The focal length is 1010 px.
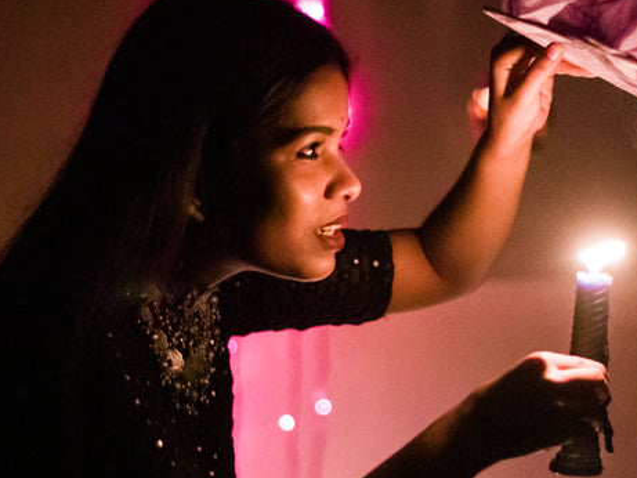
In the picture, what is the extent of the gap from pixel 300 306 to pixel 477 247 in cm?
40

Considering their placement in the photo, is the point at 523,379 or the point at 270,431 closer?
the point at 523,379

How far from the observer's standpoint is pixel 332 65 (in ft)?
5.50

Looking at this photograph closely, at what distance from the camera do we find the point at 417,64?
271 cm

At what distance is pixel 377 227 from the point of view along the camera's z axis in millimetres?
2691

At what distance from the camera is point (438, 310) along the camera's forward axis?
2.75m

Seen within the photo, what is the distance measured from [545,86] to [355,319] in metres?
0.60

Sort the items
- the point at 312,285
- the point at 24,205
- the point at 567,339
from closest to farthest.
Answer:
the point at 312,285
the point at 24,205
the point at 567,339

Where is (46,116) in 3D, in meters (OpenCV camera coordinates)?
(-0.64, -0.29, 2.43)

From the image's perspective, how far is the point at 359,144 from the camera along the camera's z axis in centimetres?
266

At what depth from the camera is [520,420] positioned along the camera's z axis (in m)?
1.52

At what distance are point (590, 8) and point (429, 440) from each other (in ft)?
2.34

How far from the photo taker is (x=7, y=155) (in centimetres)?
241

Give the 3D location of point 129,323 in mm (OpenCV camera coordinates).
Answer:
(-290, 131, 1574)

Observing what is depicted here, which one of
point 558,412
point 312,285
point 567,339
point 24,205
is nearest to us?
point 558,412

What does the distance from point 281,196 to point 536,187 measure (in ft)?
4.61

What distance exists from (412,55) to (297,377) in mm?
905

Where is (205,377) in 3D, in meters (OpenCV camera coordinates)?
(-0.19, 0.23, 1.71)

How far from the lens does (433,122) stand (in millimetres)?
2719

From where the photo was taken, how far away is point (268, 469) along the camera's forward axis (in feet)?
8.60

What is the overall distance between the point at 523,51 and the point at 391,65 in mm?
773

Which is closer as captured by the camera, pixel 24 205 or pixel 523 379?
pixel 523 379
